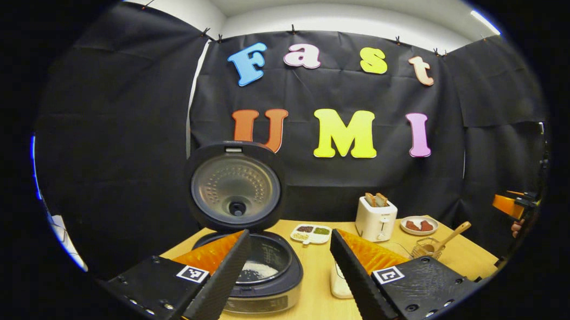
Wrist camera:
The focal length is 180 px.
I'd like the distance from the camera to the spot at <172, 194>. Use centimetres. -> 83.0
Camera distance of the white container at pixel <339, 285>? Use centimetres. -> 28.1
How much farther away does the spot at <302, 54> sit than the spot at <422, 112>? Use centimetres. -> 14.5
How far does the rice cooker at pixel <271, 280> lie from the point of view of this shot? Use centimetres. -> 22.1
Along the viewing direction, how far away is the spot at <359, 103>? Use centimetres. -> 83.4
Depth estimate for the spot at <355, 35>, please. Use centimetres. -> 77.1
